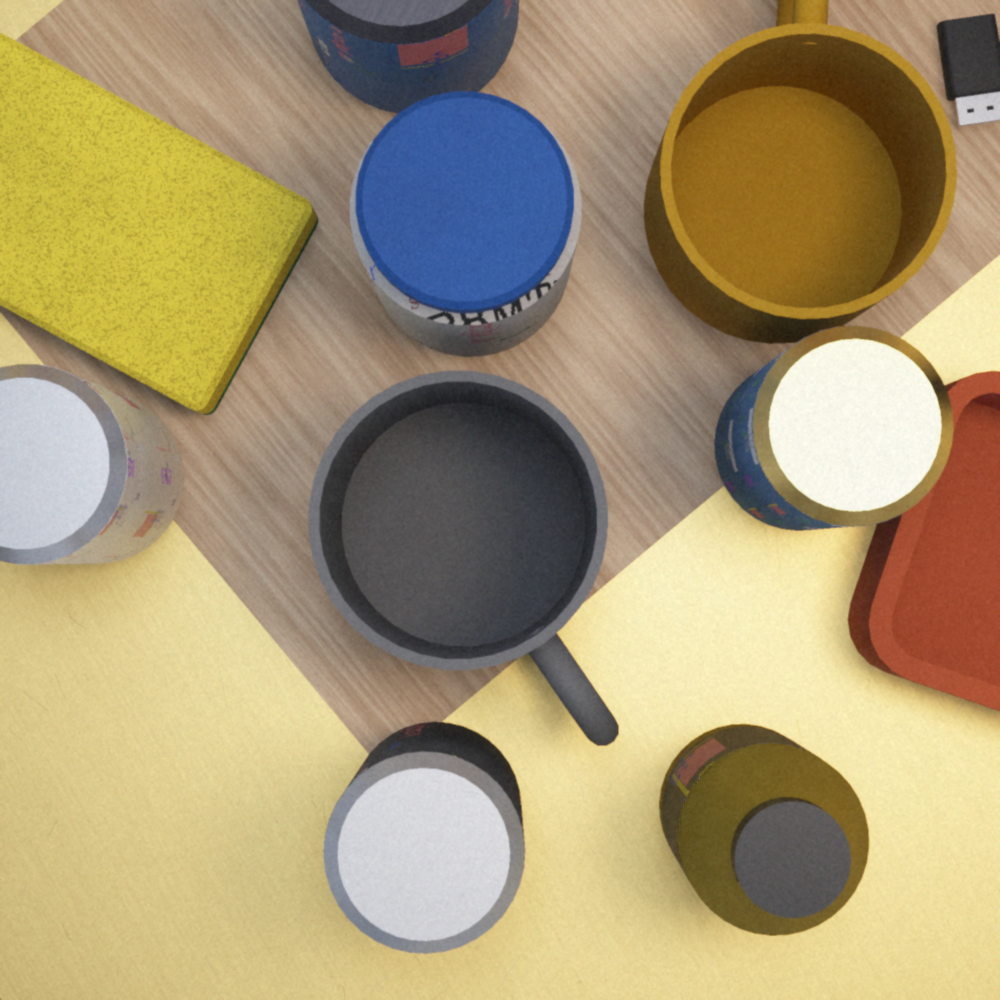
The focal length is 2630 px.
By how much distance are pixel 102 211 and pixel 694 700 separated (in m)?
0.236

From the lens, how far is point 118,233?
79.6cm

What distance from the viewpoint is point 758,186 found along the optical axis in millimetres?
823

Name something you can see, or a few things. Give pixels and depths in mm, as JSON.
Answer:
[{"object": "can", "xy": [427, 839], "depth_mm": 689}]

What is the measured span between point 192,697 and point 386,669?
0.061 m

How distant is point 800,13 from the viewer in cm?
75.2

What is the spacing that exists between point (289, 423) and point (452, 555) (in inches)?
2.59

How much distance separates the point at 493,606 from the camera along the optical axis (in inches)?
32.28

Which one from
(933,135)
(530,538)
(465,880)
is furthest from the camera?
(530,538)

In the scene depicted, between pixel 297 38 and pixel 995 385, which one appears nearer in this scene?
pixel 995 385

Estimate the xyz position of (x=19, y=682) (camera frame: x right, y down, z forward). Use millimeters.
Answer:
(-150, 57, 824)

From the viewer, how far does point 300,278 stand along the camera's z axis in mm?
826

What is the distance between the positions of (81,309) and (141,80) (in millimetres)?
82

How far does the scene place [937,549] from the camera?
82.1 centimetres

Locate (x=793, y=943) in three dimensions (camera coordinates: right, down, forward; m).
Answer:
(0.092, 0.138, 0.822)

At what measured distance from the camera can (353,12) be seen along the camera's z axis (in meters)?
0.705

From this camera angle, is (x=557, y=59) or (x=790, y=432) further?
(x=557, y=59)

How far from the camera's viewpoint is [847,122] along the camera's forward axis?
0.823 metres
